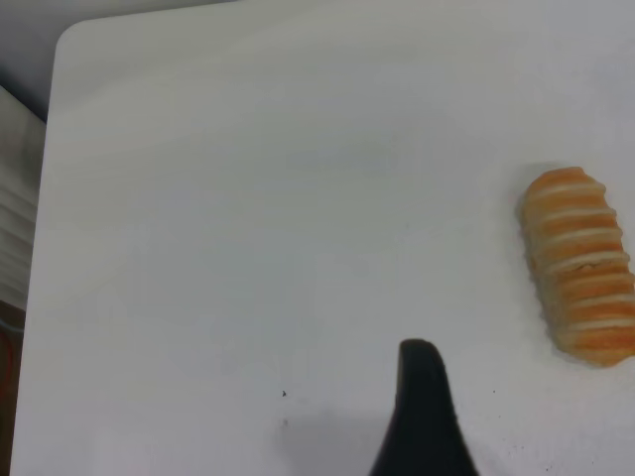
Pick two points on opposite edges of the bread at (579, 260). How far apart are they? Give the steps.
Physical size ≈ 15.0 cm
Edges: (552, 170), (611, 364)
Apparent size = √((611 − 552)² + (364 − 170)²) = 203 px
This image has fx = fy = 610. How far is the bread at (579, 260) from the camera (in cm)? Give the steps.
Distance = focal length × physical size ÷ apparent size = 610 × 15.0 ÷ 203 = 45.1 cm
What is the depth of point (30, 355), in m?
0.498
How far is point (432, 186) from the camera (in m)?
0.516
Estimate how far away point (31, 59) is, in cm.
64.9
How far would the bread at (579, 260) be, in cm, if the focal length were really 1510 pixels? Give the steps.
Distance = focal length × physical size ÷ apparent size = 1510 × 15.0 ÷ 203 = 111.6 cm
